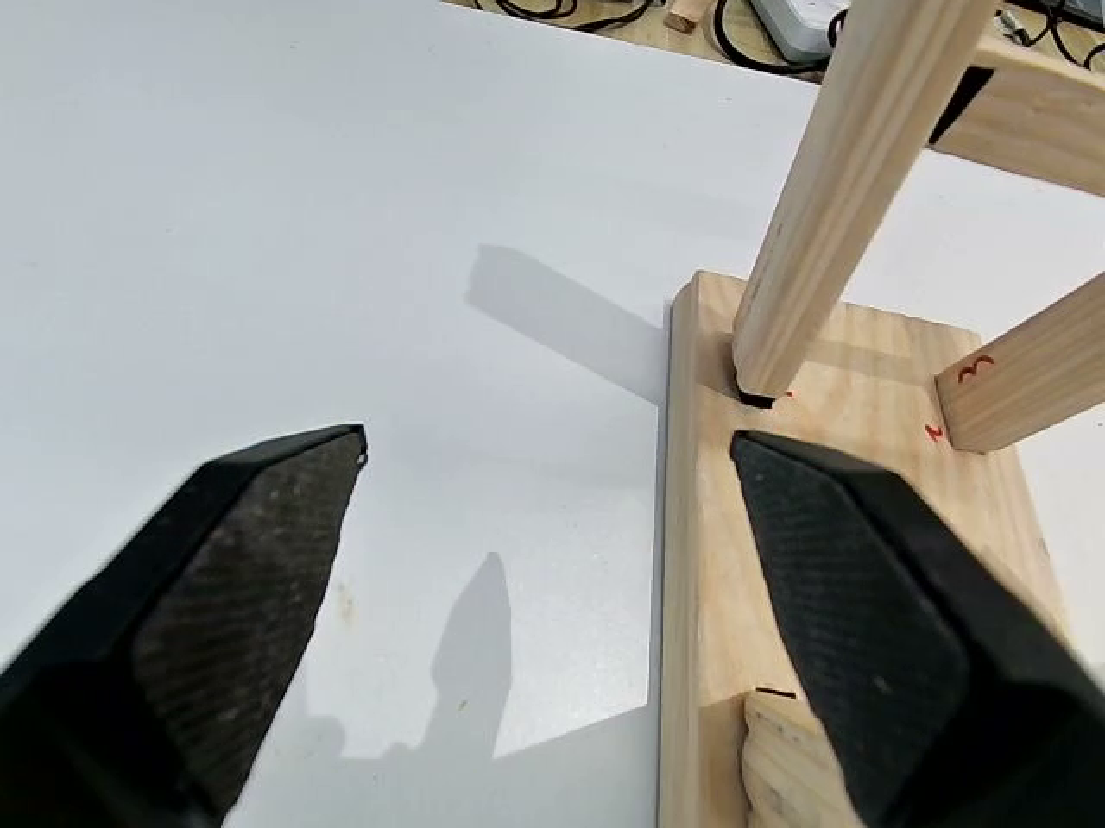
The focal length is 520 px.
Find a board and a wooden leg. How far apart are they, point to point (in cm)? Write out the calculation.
Board: pixel (860, 397), depth ~ 22.7 cm
Wooden leg: pixel (1038, 375), depth ~ 20.4 cm
Offset across the image ~ 5.6 cm
Depth offset = 22.7 - 20.4 = 2.3 cm
Distance = sqrt(offset across the image**2 + depth offset**2) = sqrt(5.6**2 + 2.3**2) = 6.1 cm
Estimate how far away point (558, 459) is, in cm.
22.6
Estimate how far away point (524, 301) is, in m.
0.270
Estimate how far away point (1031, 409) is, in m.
0.209
